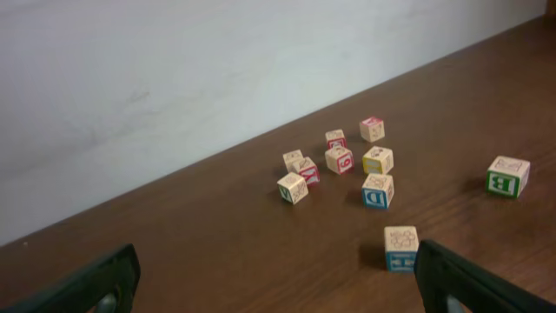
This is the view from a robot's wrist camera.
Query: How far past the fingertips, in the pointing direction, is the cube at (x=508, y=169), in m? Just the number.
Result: 0.201
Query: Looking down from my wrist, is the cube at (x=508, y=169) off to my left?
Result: No.
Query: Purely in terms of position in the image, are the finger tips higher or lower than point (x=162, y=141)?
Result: Lower.
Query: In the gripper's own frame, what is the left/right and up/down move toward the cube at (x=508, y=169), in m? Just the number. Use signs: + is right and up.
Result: 0.254, -0.076
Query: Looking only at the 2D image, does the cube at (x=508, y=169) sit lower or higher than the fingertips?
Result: Higher.
